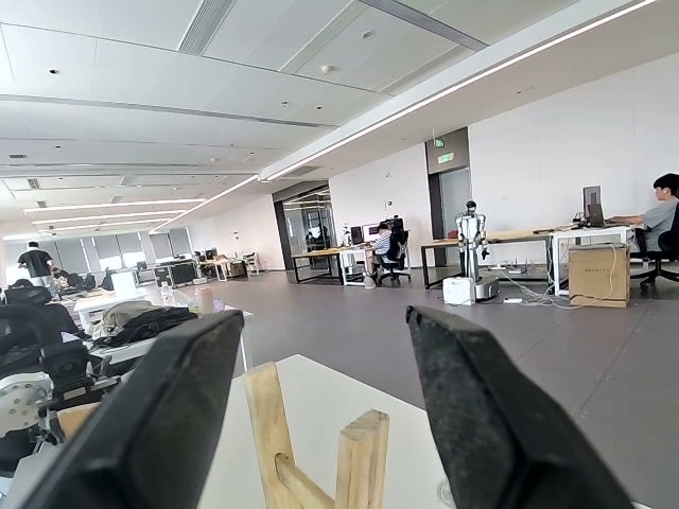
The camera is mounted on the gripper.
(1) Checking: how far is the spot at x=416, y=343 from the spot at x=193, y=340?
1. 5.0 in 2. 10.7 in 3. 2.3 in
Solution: 3.
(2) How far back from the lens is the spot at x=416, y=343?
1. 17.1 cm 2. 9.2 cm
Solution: 2.
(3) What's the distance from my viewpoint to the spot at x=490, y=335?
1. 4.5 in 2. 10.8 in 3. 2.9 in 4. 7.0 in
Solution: 3.
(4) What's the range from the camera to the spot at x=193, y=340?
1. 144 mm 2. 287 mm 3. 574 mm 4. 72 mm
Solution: 4.
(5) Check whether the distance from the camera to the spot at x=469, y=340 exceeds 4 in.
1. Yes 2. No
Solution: 2.
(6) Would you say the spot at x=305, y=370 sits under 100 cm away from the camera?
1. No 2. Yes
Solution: 2.
